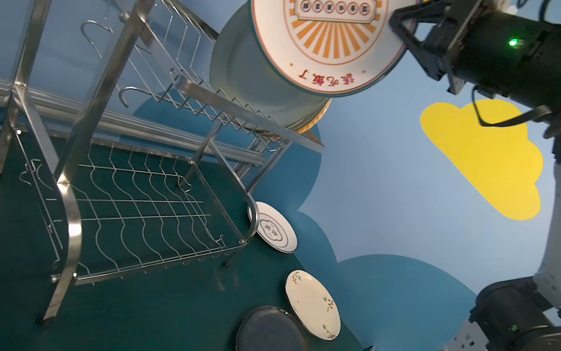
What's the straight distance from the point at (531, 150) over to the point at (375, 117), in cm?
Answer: 38.0 centimetres
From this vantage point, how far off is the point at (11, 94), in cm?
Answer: 35.3 centimetres
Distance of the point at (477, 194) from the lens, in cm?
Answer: 63.3 centimetres
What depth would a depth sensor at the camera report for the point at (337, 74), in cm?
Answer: 32.1 centimetres
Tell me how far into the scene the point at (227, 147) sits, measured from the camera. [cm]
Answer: 82.3 centimetres
